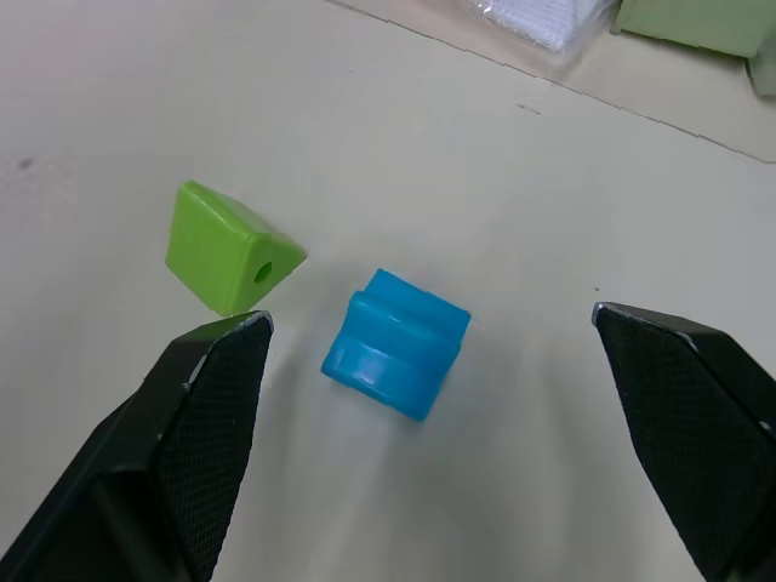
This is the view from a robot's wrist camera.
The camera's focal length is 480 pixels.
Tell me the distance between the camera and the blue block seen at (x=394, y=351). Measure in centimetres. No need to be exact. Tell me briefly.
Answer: Somewhere near 12 centimetres.
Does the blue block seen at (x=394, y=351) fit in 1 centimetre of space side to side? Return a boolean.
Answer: False
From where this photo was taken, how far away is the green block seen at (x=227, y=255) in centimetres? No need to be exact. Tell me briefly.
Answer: Roughly 13 centimetres from the viewpoint.
